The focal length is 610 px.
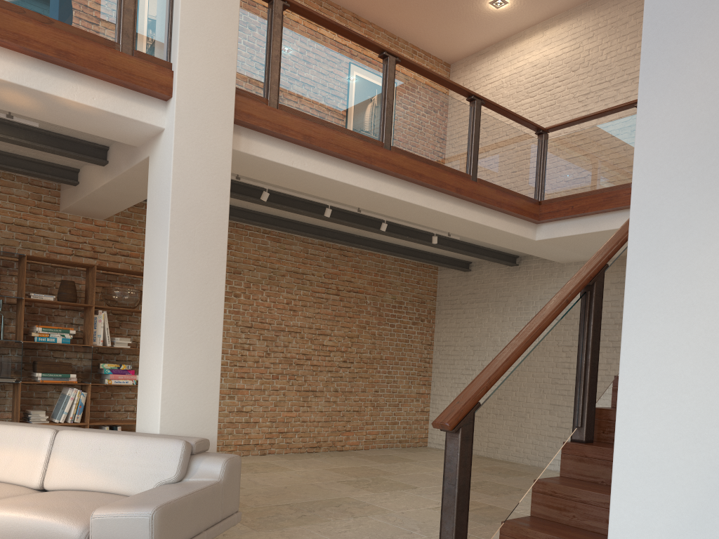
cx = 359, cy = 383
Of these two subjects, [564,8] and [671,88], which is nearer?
[671,88]

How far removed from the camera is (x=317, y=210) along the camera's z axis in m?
6.75

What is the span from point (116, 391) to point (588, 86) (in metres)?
7.25

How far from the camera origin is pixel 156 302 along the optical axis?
434 centimetres

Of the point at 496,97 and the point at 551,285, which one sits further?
the point at 496,97

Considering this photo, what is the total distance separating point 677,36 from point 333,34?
26.9ft

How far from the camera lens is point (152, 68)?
4.13 meters

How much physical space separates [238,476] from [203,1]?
10.8 feet

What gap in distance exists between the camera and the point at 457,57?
992 centimetres

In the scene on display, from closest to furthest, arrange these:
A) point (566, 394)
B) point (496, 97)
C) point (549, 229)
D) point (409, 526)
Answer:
1. point (566, 394)
2. point (409, 526)
3. point (549, 229)
4. point (496, 97)

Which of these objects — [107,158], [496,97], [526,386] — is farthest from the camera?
[496,97]

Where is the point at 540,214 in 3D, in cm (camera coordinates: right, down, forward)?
(206, -193, 697)

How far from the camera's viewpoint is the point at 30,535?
306 cm

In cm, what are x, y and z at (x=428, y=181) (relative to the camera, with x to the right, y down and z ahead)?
(66, -193, 584)

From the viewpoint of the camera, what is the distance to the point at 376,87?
5.47m

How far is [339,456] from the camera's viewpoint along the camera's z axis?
8622 mm

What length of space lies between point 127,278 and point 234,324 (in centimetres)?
145

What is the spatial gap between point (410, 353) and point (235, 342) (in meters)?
3.16

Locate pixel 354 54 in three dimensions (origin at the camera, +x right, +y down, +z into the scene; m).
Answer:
(-0.05, -2.85, 5.29)

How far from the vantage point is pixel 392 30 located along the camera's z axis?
926 cm

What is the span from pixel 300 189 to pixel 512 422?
11.6 ft

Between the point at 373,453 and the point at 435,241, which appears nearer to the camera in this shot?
the point at 435,241

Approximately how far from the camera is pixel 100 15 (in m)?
3.98
